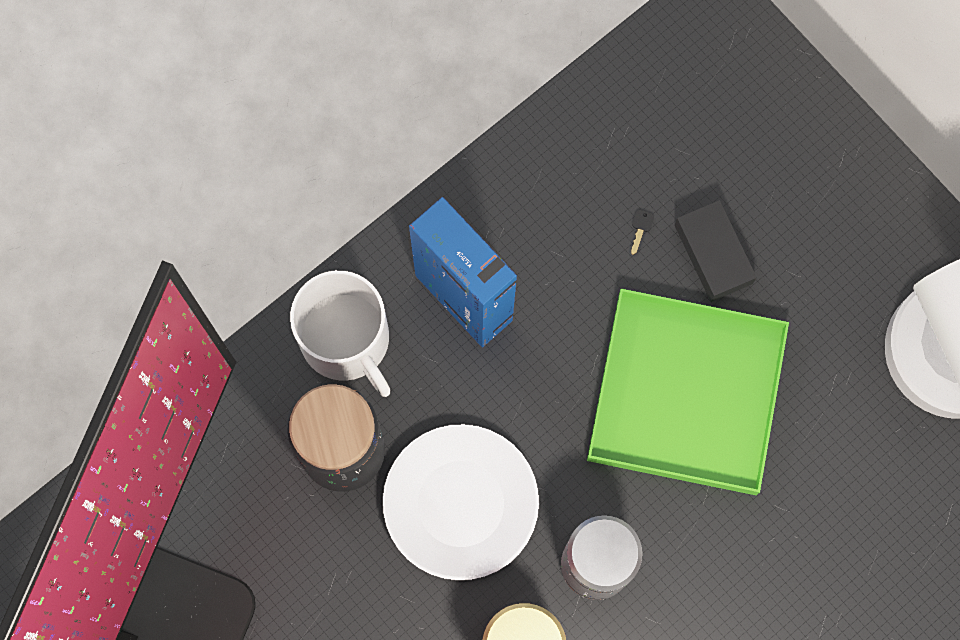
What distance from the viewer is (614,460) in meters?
1.69

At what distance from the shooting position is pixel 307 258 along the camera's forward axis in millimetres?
2692

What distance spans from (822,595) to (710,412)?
200 mm

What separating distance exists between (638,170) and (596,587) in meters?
0.44

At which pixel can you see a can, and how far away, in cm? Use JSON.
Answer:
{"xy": [601, 557], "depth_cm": 157.5}

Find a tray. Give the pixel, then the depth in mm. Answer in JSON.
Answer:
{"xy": [688, 392], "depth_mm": 1728}

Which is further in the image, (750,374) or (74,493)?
(750,374)

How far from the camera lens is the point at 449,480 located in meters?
1.71

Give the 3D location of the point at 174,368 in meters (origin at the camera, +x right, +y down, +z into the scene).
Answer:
(-0.232, 0.037, 1.371)

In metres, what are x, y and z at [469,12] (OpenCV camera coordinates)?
(-0.016, -0.474, 2.779)

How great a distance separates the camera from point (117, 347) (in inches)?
104.78

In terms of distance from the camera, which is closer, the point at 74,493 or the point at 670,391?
the point at 74,493

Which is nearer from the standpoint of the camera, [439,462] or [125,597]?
[125,597]

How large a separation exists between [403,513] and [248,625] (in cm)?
17.7

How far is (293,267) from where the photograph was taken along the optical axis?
268.9 centimetres

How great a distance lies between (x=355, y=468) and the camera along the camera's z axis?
5.218ft

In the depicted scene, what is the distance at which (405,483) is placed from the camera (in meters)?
1.70

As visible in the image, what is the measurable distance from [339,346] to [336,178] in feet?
3.33

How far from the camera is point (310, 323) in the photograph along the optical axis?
174.1cm
